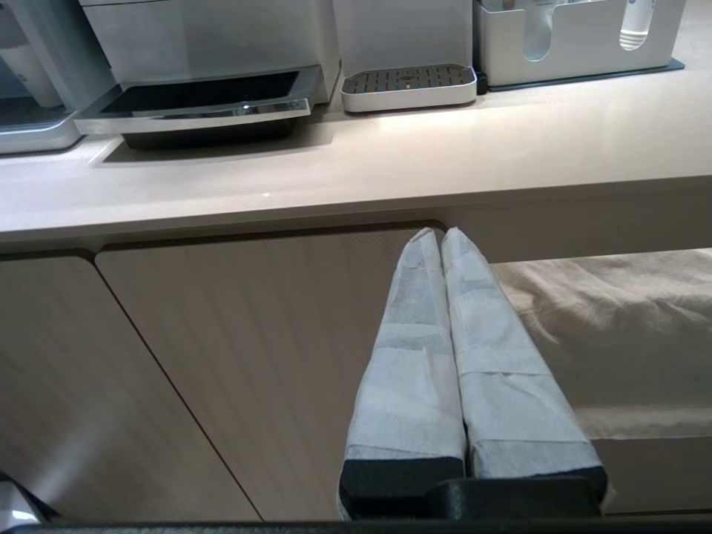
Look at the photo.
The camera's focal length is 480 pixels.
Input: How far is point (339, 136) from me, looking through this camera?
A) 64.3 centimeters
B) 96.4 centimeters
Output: A) 64.3 centimeters
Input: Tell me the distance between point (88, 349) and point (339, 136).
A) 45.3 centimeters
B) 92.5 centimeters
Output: A) 45.3 centimeters
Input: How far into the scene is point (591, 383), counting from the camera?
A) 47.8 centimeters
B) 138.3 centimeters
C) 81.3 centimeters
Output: C) 81.3 centimeters
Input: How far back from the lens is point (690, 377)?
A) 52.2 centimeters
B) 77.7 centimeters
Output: B) 77.7 centimeters
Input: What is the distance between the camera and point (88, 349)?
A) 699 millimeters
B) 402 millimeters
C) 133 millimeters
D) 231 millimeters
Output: A) 699 millimeters
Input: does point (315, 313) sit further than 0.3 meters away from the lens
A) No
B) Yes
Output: B) Yes
